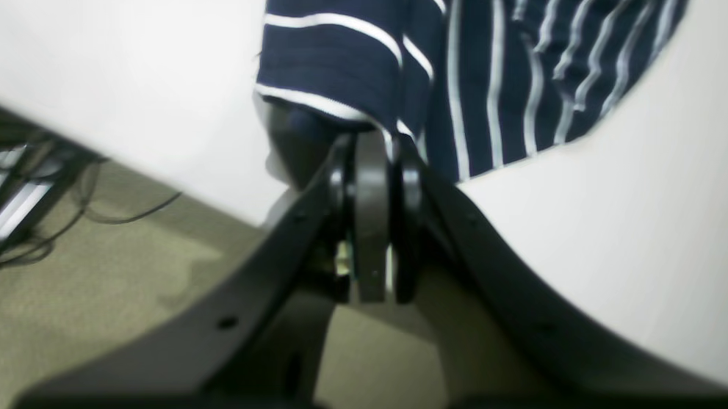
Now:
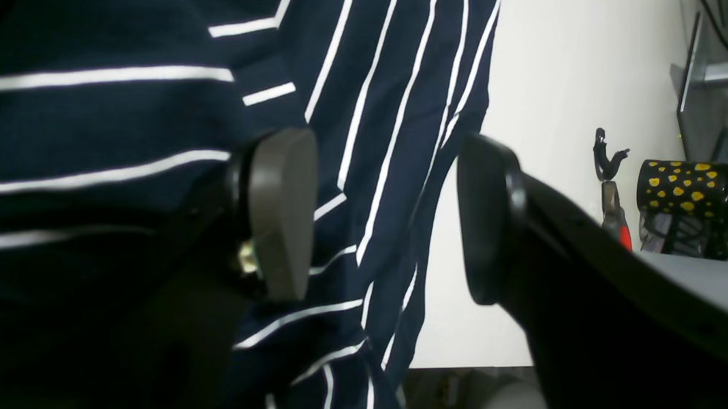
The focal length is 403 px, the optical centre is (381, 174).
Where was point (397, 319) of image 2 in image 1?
hidden
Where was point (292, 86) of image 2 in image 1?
moved
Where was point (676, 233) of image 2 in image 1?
out of view
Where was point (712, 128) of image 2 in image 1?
out of view
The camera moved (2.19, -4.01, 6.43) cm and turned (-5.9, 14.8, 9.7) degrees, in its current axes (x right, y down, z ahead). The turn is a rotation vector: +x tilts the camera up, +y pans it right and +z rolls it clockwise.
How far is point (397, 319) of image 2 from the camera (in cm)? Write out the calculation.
Match in image 1: hidden, so can't triangulate
Estimated depth ≈ 22.8 cm
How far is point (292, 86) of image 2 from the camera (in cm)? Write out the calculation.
Match in image 1: it moved, so can't triangulate
Estimated depth ≈ 16.5 cm
